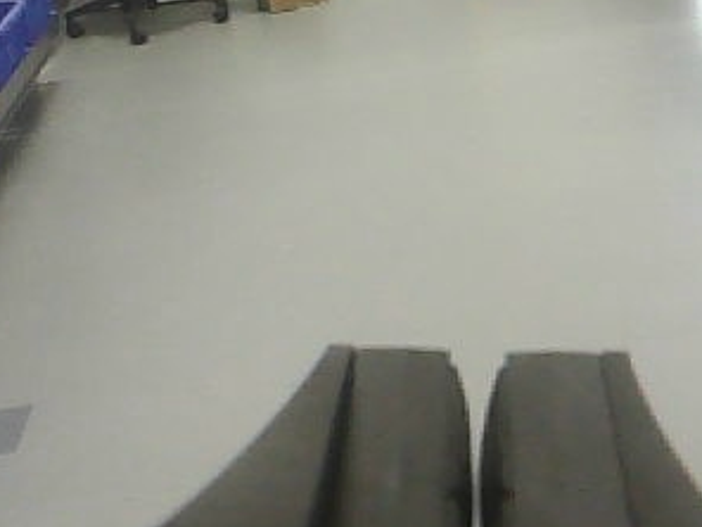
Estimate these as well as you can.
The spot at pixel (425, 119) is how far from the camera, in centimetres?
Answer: 311.8 cm or so.
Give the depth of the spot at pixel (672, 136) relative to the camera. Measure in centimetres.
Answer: Depth: 272.7 cm.
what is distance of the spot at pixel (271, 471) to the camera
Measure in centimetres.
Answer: The camera is 9.8 cm from the spot at pixel (271, 471).
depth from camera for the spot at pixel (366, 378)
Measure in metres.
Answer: 0.113 m.
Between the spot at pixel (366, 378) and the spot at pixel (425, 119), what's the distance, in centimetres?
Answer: Around 303.7 cm.
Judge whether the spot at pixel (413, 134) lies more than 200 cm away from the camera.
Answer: yes
